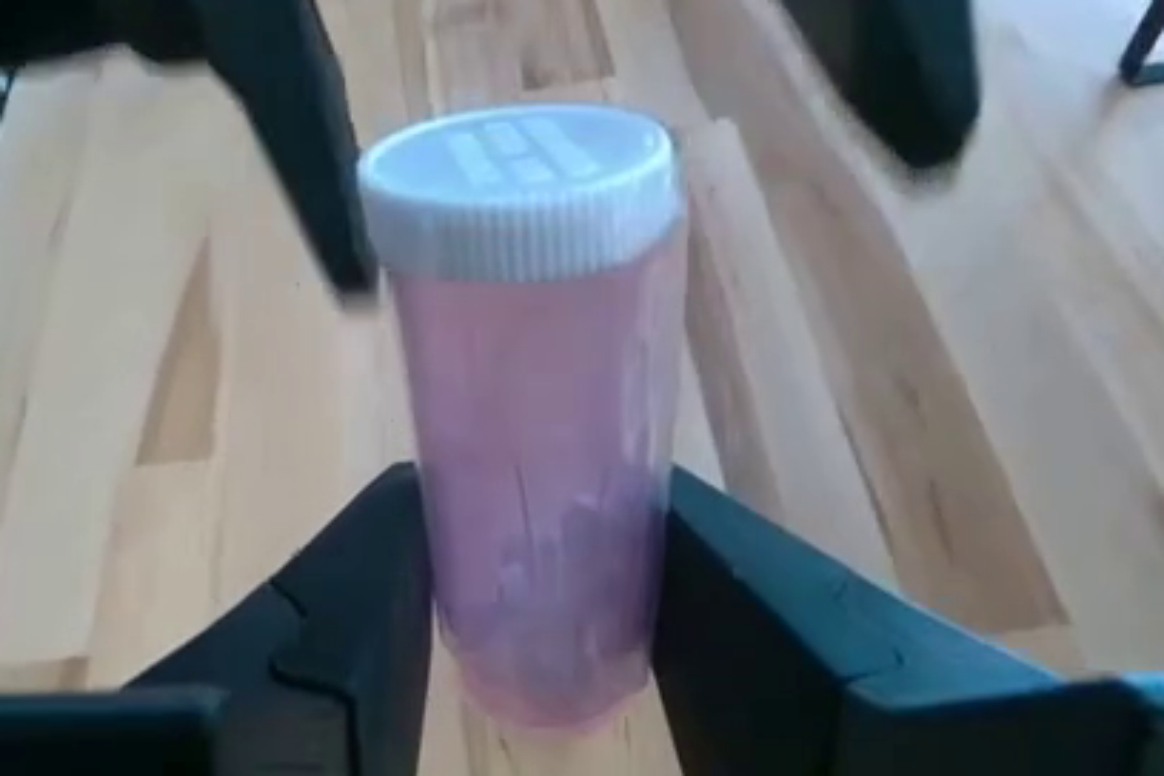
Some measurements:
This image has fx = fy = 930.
Q1. check: width of the pink bottle at 523,198 < 4 centimeters?
[1] Yes
[2] No
A1. 1

Q2. Figure out the length of the pink bottle at 523,198.
[1] 13.5 centimeters
[2] 1.3 centimeters
[3] 2.9 centimeters
[4] 6.2 centimeters
A2. 4

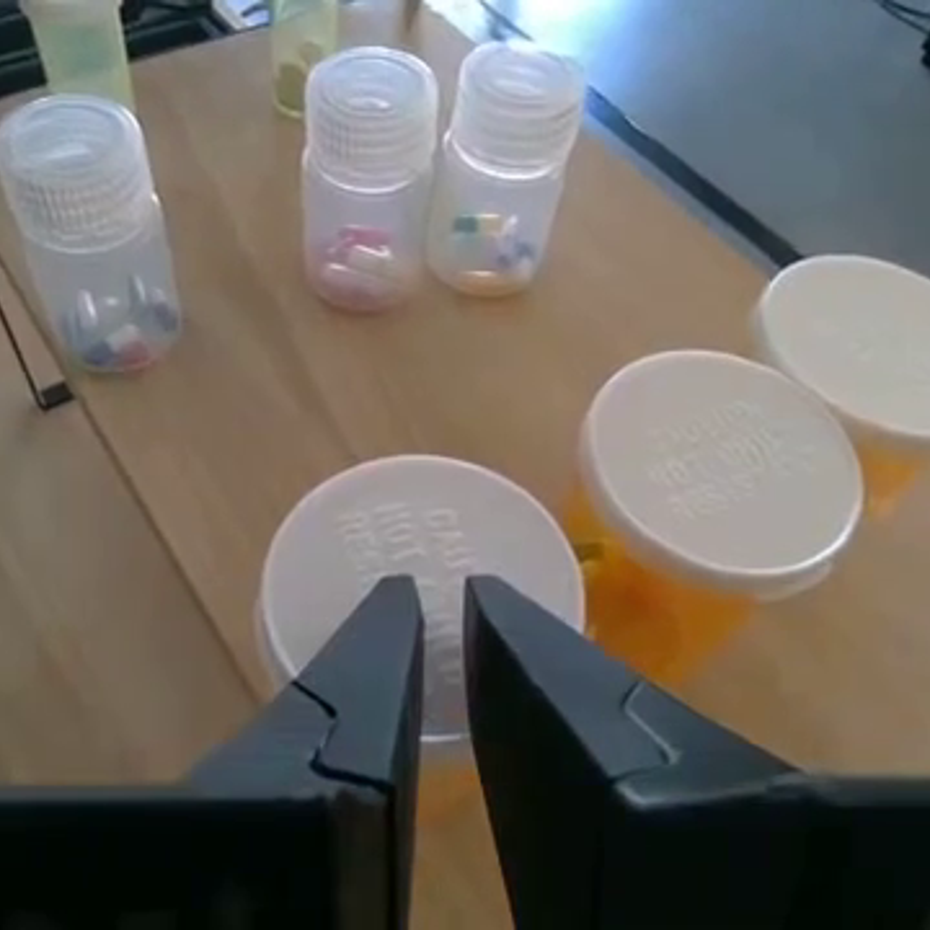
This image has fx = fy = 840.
Q3. check: width of the bottle at 73,164 < 5 centimeters?
[1] Yes
[2] No
A3. 1

Q4. Figure out the length of the bottle at 73,164.
[1] 4.3 centimeters
[2] 10.5 centimeters
[3] 6.7 centimeters
A4. 3

